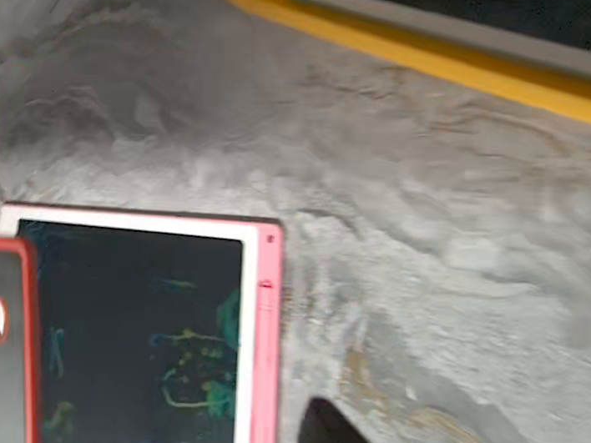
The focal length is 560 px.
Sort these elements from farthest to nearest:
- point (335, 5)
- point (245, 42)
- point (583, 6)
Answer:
point (245, 42) > point (335, 5) > point (583, 6)

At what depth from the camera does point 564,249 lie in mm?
327

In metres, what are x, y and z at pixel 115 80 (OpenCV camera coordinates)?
(-0.148, -0.110, 0.453)

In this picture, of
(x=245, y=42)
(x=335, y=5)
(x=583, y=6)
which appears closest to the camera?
(x=583, y=6)

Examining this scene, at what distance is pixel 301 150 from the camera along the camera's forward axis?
0.381 m

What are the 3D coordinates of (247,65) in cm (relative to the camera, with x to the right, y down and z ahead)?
(-3.2, -10.3, 40.2)

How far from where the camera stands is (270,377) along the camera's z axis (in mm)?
375

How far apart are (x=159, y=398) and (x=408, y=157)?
0.725 feet

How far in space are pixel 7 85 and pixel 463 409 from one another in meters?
0.456

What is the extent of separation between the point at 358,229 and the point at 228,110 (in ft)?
0.384

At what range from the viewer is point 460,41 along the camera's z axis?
0.340 m

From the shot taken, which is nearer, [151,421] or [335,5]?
[335,5]

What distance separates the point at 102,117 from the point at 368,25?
0.742 ft

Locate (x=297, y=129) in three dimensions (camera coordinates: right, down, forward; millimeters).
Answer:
(0, -56, 384)

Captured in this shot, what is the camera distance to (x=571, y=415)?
1.062 feet

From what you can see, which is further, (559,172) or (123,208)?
(123,208)

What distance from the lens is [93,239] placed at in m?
0.442

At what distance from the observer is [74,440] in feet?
1.416

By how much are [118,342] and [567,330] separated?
0.268 m

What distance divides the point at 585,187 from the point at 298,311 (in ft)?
0.507

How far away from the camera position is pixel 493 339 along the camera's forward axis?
33.5 centimetres

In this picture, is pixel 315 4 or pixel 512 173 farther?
pixel 315 4

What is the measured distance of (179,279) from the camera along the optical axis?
1.339ft
